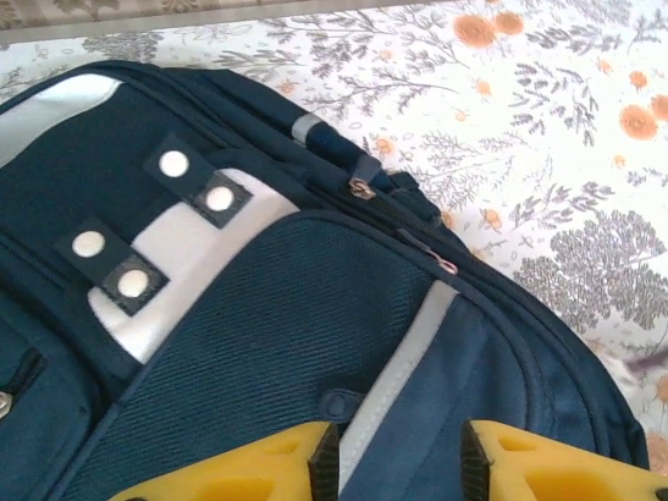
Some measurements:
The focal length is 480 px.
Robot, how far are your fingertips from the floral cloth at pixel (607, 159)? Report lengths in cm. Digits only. 41.5
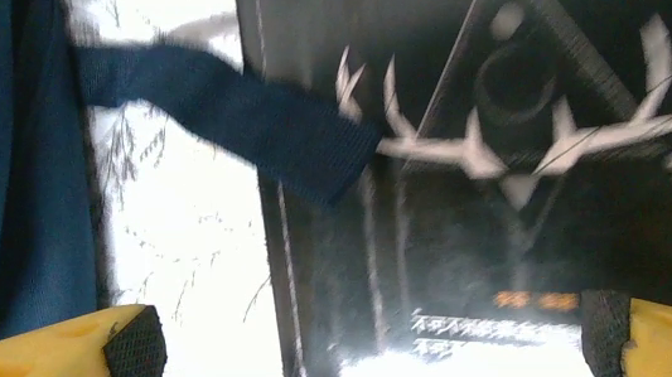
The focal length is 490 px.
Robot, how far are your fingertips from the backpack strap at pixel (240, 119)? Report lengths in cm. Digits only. 7.0
